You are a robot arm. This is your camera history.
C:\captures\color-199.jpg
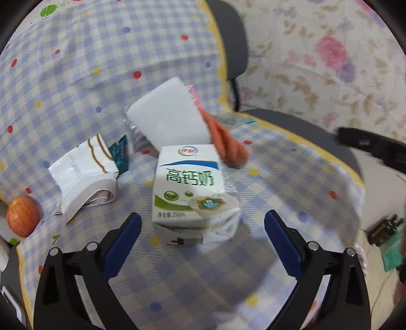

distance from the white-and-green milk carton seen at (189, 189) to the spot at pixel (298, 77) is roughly 49.2 cm
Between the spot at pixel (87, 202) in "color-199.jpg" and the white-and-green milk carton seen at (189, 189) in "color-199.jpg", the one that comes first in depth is the white-and-green milk carton seen at (189, 189) in "color-199.jpg".
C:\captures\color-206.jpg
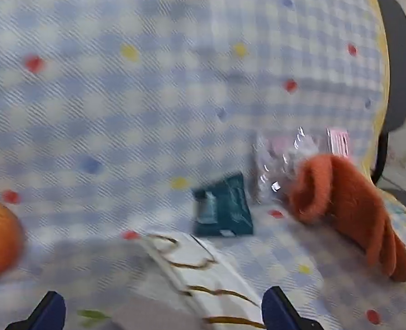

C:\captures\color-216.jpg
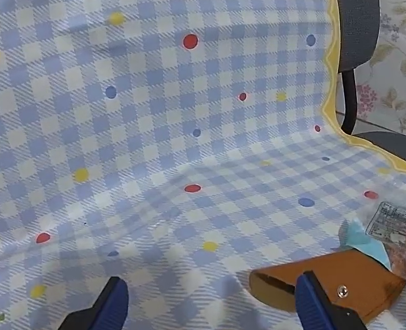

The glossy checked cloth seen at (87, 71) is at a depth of 25.5 cm.
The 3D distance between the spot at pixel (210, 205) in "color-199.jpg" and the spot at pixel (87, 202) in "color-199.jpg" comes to 17.0 cm.
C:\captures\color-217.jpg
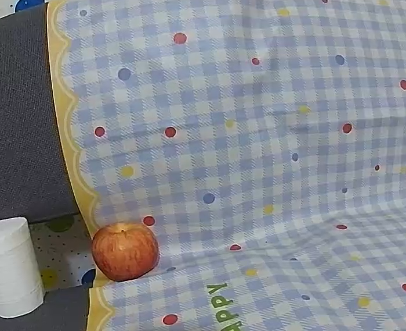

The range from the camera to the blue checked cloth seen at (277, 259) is 42.0 cm.
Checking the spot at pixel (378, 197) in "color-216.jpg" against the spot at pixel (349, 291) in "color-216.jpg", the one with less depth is the spot at pixel (349, 291) in "color-216.jpg".
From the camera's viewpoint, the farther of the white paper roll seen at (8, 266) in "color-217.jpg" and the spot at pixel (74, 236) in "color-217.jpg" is the spot at pixel (74, 236) in "color-217.jpg".
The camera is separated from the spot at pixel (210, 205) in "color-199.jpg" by 11.9 cm.
